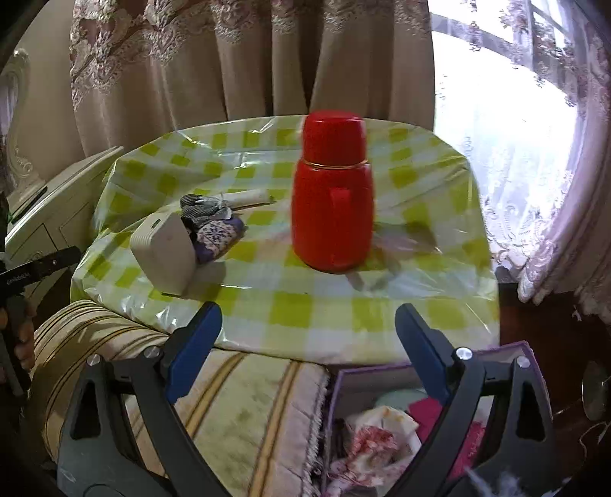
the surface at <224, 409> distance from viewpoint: 15.6 cm
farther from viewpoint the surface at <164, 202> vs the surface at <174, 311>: the surface at <164, 202>
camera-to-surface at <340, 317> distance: 30.3 cm
